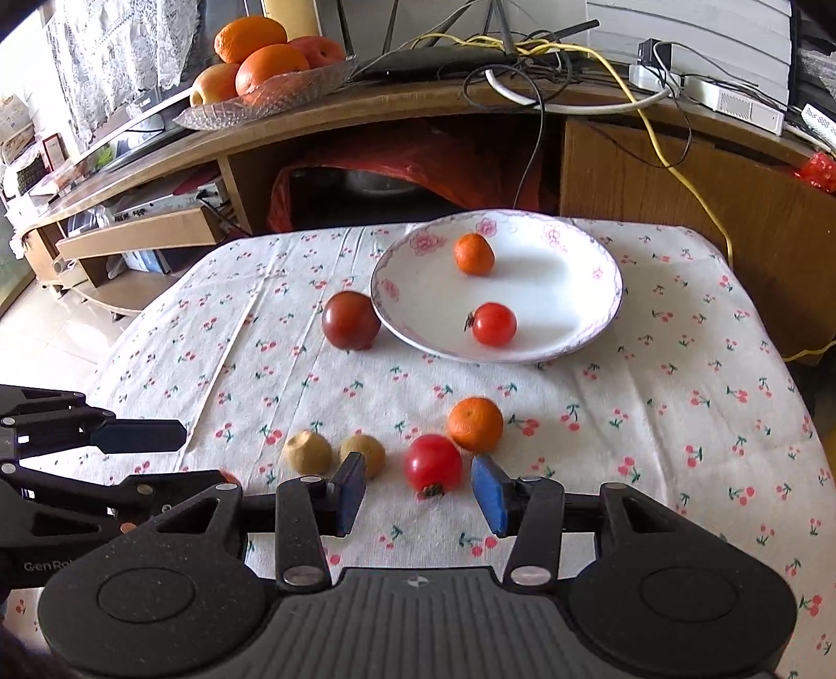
gripper aperture needed for the small mandarin @ (473, 253)? Report lengths in centimetres. Digits only.
3.2
gripper aperture needed for the small red tomato @ (494, 325)? Report lengths in centimetres. Digits only.
2.9
Which of these is closer to the viewer: the white flowered plate @ (590, 335) or the dark red tomato @ (350, 320)?
white flowered plate
